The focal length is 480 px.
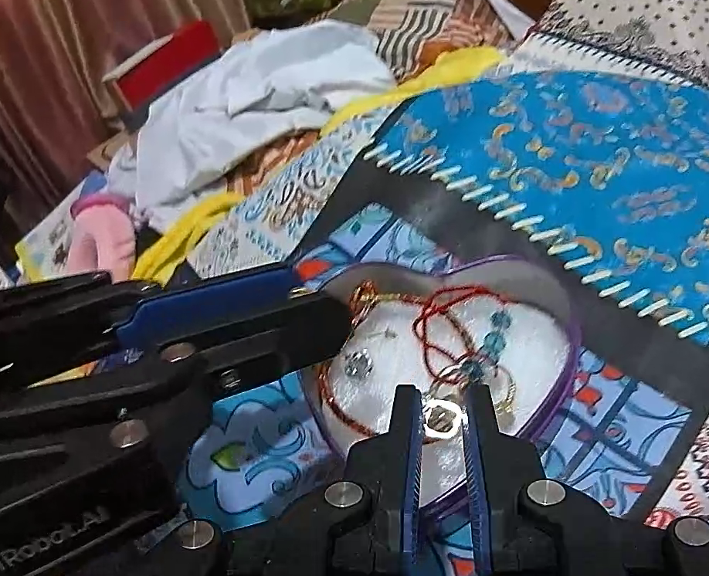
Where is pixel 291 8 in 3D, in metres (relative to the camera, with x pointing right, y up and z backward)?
(-0.241, 0.918, -1.383)

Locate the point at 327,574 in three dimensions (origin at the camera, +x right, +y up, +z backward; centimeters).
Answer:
(-0.6, -4.4, -6.4)

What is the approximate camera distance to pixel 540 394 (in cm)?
13.6

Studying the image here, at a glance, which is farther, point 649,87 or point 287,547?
point 649,87

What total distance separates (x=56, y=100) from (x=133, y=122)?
59.2 cm

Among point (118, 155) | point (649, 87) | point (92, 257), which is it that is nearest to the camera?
point (649, 87)

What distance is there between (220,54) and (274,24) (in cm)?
60.1

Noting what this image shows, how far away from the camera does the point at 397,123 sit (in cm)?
27.3

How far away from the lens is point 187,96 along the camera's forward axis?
71.4 cm

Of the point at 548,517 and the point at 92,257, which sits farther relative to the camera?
the point at 92,257

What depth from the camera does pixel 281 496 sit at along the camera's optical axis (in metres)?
0.17

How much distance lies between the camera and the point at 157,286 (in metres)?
0.14

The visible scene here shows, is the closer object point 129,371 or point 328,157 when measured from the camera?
point 129,371

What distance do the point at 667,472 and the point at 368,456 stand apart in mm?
115

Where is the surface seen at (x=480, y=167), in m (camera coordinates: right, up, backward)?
(0.062, 0.061, -0.228)

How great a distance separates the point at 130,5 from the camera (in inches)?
51.91

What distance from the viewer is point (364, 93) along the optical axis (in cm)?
65.3

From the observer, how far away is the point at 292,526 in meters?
0.07

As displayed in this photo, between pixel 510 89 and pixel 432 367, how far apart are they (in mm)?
188

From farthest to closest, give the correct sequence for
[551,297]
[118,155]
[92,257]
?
[118,155], [92,257], [551,297]

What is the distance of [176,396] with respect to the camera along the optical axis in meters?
0.09

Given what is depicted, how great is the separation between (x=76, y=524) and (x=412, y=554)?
0.06 meters

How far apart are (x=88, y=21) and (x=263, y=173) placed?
4.198 ft
